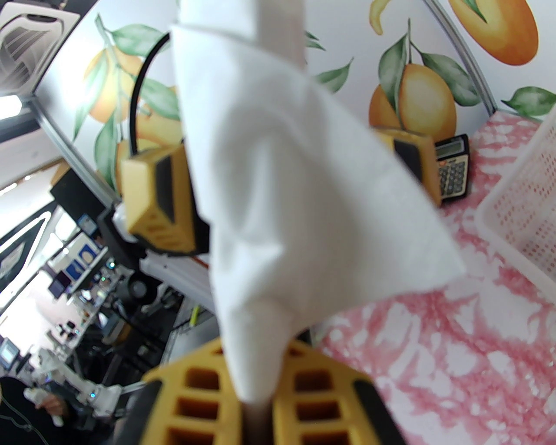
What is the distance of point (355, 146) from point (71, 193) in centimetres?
100.6

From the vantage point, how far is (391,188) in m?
0.063

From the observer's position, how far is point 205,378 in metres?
0.069

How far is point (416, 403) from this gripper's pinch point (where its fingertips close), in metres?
0.331

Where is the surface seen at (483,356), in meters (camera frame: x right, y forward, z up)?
(0.280, 0.235, -0.186)

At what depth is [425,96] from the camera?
0.611 m

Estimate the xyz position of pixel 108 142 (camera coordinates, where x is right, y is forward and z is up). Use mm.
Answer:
(-411, 686, 180)

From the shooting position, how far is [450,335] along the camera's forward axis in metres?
0.304

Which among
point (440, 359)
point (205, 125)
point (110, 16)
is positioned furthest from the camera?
point (110, 16)

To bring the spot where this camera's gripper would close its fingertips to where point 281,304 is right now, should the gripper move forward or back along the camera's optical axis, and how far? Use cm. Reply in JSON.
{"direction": "back", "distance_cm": 2.6}

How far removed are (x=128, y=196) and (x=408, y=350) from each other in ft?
1.357

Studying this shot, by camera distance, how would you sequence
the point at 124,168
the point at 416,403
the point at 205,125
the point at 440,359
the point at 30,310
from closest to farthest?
1. the point at 205,125
2. the point at 124,168
3. the point at 416,403
4. the point at 440,359
5. the point at 30,310

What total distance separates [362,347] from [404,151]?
40.9cm

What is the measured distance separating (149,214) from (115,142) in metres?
0.700

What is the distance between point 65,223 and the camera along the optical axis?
3952 mm

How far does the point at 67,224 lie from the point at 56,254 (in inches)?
27.78

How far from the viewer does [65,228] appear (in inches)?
155.15

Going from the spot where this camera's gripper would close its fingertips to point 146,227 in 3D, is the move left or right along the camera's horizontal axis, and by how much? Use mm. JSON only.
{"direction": "left", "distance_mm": 50}

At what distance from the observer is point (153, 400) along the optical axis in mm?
51

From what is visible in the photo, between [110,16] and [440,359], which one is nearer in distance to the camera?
[440,359]

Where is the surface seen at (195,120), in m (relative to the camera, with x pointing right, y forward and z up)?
(-0.015, 0.063, 0.020)

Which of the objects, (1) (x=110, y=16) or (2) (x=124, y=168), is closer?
(2) (x=124, y=168)

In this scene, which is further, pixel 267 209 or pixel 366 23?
pixel 366 23

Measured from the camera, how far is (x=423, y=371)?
0.294 metres

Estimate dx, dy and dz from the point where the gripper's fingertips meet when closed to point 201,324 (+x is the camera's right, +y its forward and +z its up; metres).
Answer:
(-0.198, 0.793, -0.327)

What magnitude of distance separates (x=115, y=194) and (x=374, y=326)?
28.29 inches

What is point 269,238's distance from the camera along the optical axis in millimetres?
61
